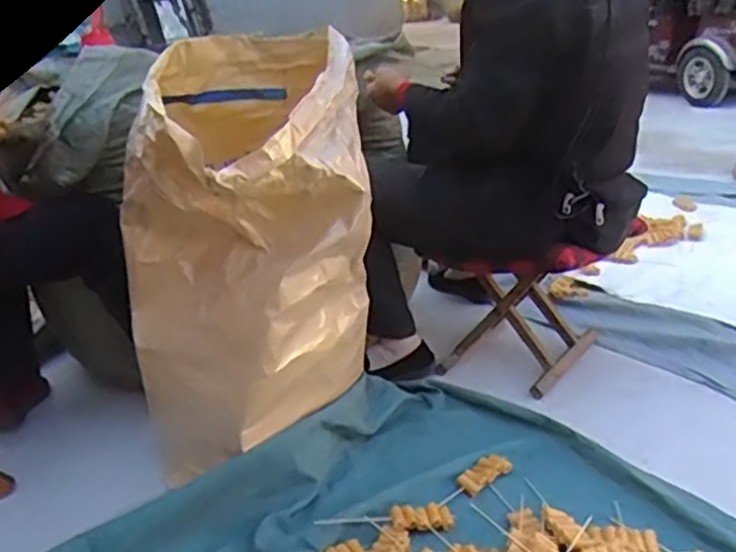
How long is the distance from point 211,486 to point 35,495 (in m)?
0.470

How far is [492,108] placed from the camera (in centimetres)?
127.1

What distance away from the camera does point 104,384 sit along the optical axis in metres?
1.694

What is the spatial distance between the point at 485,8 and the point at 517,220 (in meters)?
0.378

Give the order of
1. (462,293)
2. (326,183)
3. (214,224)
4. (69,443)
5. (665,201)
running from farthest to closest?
1. (665,201)
2. (462,293)
3. (69,443)
4. (214,224)
5. (326,183)

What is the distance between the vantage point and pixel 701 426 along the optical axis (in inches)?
53.43

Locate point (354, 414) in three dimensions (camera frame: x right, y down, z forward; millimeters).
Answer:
(-26, 261, 1369)

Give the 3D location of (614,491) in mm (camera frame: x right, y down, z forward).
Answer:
(402, 353, 1180)

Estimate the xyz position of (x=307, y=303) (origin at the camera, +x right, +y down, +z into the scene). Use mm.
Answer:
(-101, 47, 1217)

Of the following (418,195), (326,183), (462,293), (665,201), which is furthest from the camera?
(665,201)

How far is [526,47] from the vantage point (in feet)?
4.078

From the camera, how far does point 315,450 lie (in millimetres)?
1270

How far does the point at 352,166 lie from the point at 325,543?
1.916 ft

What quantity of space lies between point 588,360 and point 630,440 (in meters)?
0.341

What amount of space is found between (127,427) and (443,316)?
2.787ft

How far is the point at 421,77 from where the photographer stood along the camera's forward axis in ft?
5.338

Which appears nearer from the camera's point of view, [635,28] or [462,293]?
[635,28]

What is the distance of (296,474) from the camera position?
1.212 metres

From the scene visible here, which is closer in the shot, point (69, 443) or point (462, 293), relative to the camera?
point (69, 443)

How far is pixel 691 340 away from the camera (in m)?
1.679

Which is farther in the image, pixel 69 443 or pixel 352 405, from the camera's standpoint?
pixel 69 443

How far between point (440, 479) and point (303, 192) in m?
0.557

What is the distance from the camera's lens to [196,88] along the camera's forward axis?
49.14 inches
